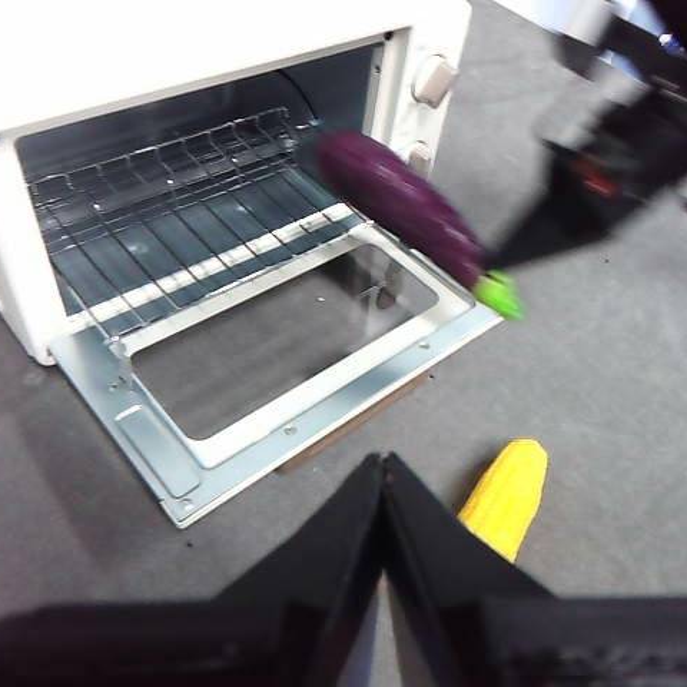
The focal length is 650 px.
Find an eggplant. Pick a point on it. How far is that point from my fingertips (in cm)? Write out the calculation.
Where the fingertips would meet: pixel (386, 500), depth: about 12.3 cm
Eggplant: pixel (400, 209), depth: about 36.7 cm
Ahead = object depth - fingertip depth = 36.7 - 12.3 = 24.4 cm
Right of the fingertips: about 0.9 cm
Down from the fingertips: about -10.6 cm
Straight-line distance = sqrt(ahead^2 + right^2 + down^2) = sqrt(24.4^2 + 0.9^2 + (-10.6)^2) = 26.6 cm
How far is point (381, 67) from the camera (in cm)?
46.4
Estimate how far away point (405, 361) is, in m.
0.456
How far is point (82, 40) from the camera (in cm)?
36.4
